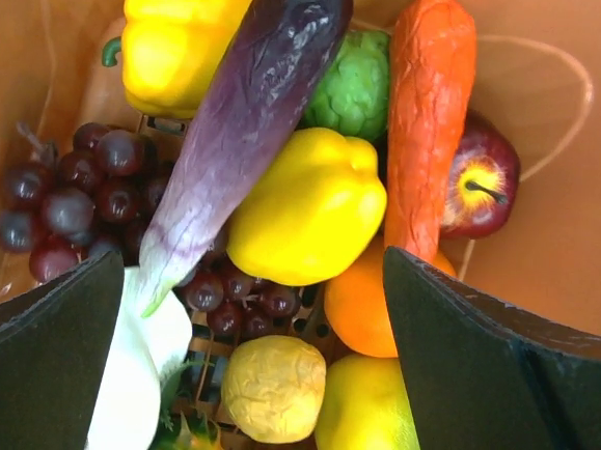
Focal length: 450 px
From the camera's view, the space between the carrot and the yellow pepper at pixel (x=309, y=214) lies on which side of the yellow pepper at pixel (x=309, y=214), right or left?
=> right
If you index the photo as a matrix with rows counted from the top, does the carrot sit in a later row than the yellow pepper at pixel (x=309, y=214)?
=> no
If the robot's rightward approach in the camera view was meant to end in line with the carrot, which error did it make, overshot or stopped short?
=> stopped short
